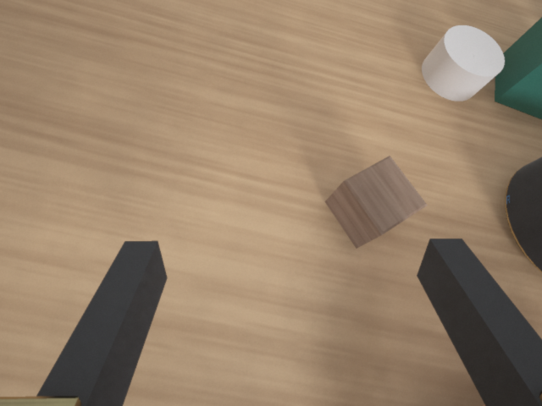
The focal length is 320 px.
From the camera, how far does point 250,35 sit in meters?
0.21

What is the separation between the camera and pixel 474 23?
255 millimetres

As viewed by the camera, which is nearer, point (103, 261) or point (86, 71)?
point (103, 261)

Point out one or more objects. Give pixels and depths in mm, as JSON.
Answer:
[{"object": "cap", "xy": [462, 63], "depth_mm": 200}, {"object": "block", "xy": [374, 201], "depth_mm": 148}]

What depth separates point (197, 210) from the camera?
164mm

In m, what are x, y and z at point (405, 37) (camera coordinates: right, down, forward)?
(0.099, -0.122, 0.236)

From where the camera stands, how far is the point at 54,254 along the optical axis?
14.6 cm

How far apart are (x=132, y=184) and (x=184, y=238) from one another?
0.04 meters

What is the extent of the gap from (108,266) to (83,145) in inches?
2.59

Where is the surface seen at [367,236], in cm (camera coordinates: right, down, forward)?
(4.7, 1.6, 15.4)

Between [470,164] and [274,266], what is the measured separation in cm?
14.4

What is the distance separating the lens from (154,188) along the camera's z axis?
0.538ft

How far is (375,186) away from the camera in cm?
15.1

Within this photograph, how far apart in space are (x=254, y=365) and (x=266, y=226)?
65mm

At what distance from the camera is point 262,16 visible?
21.9cm

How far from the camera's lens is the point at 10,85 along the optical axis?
17.1 centimetres
